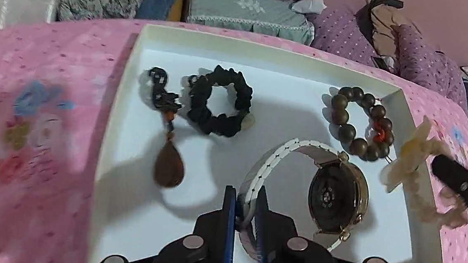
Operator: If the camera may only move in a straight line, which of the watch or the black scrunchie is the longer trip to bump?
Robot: The black scrunchie
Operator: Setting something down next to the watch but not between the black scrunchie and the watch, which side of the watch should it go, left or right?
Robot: Right
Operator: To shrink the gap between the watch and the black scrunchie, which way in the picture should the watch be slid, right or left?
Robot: Left
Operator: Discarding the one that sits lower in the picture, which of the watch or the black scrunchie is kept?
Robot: The black scrunchie
